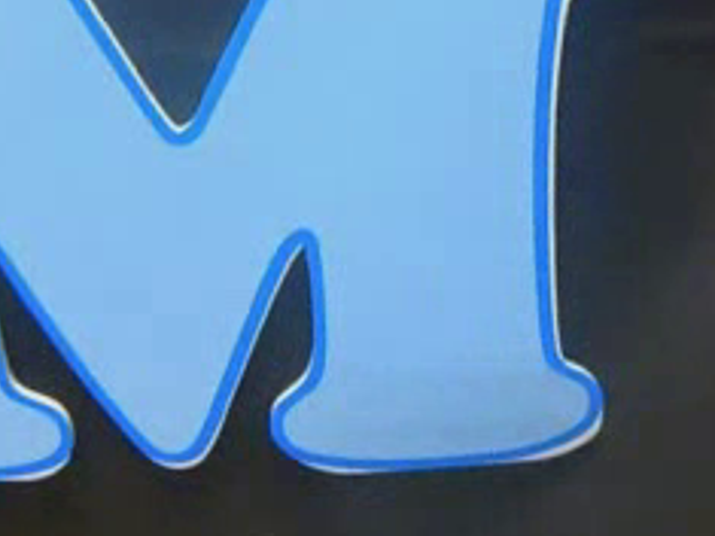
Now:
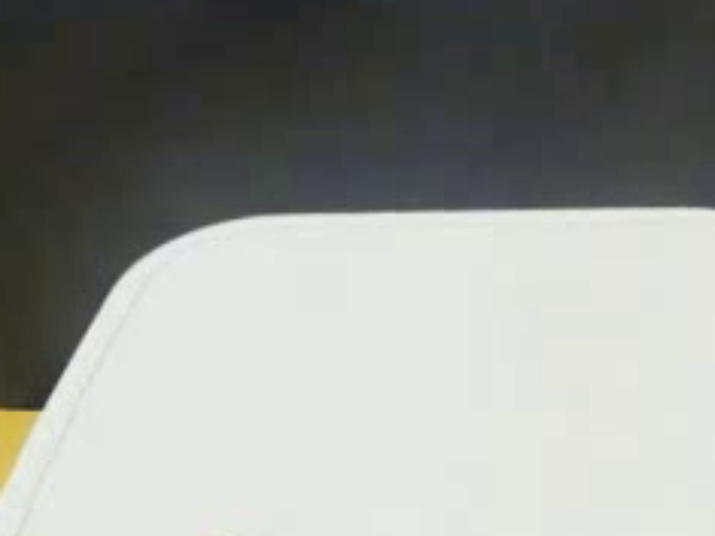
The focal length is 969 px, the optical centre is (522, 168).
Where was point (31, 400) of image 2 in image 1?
out of view
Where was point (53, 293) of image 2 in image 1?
out of view
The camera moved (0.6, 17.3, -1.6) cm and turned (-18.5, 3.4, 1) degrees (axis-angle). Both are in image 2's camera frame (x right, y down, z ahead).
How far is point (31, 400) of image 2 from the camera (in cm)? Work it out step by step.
In image 1: out of view, so can't triangulate
Depth by eye ≈ 55.0 cm
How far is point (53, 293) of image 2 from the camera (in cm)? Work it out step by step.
In image 1: out of view, so can't triangulate
Depth by eye ≈ 51.4 cm
